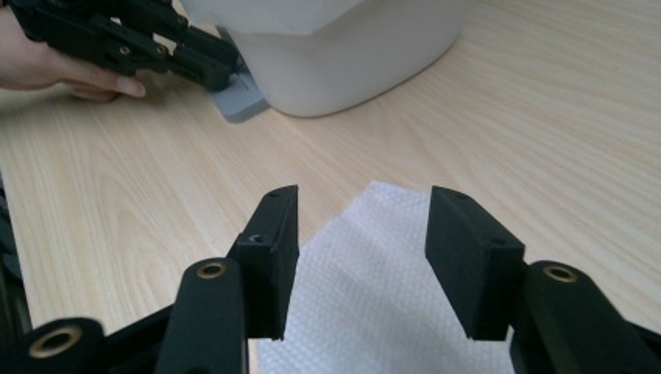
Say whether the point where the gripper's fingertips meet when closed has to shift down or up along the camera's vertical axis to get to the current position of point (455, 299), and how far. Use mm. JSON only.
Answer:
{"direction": "down", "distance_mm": 20}

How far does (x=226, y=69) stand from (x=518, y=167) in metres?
0.207

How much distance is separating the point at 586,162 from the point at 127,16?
319 millimetres

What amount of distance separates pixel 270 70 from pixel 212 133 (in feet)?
0.247

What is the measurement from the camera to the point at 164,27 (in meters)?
0.249

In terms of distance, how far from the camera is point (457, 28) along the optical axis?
0.824ft

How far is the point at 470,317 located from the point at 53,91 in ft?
1.328

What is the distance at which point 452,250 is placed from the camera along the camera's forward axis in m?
0.086

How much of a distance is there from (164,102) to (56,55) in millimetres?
75

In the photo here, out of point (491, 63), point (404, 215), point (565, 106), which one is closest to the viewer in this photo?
point (404, 215)

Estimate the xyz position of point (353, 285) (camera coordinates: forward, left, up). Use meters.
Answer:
(0.176, -0.012, -0.051)

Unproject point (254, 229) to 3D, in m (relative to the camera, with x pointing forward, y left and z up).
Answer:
(0.078, 0.017, -0.010)

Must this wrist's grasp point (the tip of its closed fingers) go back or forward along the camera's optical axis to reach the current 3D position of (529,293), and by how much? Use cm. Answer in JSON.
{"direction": "back", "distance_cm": 4.8}

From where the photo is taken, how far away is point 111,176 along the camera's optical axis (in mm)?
249

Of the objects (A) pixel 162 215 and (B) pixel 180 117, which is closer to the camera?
(A) pixel 162 215

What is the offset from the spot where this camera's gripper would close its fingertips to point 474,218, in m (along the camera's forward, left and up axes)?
(-0.031, -0.026, 0.001)

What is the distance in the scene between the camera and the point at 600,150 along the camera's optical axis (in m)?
0.196

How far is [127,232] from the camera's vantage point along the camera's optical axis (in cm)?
21.9

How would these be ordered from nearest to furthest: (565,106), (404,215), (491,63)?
(404,215) → (565,106) → (491,63)

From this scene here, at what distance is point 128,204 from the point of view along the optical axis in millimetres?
231

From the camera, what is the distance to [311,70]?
20.8 cm

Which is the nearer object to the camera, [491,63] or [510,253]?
[510,253]

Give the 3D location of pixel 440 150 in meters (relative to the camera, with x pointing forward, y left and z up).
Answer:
(0.214, -0.071, 0.024)

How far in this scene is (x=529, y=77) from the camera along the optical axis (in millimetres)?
235

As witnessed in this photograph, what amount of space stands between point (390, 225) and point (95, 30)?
226 mm

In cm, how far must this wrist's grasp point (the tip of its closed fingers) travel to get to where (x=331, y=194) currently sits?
9.8

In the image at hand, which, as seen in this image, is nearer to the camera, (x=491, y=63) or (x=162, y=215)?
(x=162, y=215)
